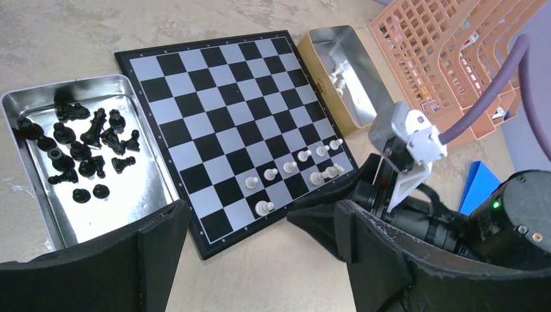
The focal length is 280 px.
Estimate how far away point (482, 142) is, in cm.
67.6
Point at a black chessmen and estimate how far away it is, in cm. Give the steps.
Pixel: (90, 136)
Endpoints: (89, 145), (96, 110)
Size in the image = sqrt((96 - 89)**2 + (145 - 110)**2) = 36 px
Actual size ~ 4.3 cm
Depth = focal length * actual size / size in the image = 280 * 4.3 / 36 = 33.4 cm
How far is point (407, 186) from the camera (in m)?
0.217
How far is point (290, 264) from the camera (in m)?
0.382
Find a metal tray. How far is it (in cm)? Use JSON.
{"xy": [142, 188], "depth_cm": 33.1}
